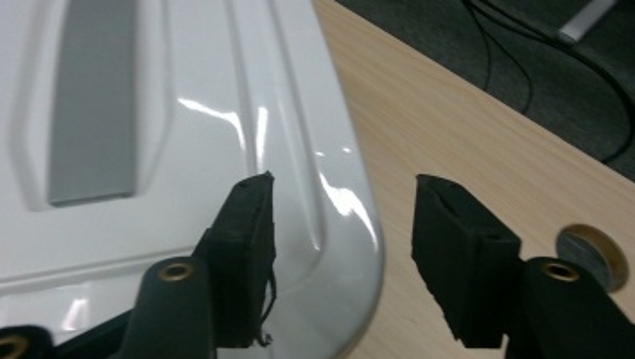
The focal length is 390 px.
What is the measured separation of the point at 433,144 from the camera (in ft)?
0.991

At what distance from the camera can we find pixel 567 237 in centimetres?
28.0

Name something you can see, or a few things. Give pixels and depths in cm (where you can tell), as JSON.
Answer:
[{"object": "lid", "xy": [156, 144]}, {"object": "round metal disc", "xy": [594, 253], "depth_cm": 27.8}, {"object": "grey strip", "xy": [92, 79]}]

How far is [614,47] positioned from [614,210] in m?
1.459

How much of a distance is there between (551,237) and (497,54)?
121.2 cm

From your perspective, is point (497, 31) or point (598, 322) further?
point (497, 31)

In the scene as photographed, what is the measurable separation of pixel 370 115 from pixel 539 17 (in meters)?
1.462

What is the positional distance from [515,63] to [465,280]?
142.7cm

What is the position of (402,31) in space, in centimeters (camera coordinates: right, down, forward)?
(28.7, -49.9, 131.6)

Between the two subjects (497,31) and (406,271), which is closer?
(406,271)

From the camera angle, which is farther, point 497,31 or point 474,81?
point 497,31

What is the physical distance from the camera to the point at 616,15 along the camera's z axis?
58.37 inches

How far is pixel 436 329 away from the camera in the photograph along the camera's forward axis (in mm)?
232

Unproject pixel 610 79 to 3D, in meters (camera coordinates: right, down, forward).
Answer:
(0.965, -0.327, 1.287)

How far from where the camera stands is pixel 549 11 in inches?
57.13

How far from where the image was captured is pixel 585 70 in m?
1.302

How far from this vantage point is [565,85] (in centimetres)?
126.1

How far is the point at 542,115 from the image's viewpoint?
1185 mm
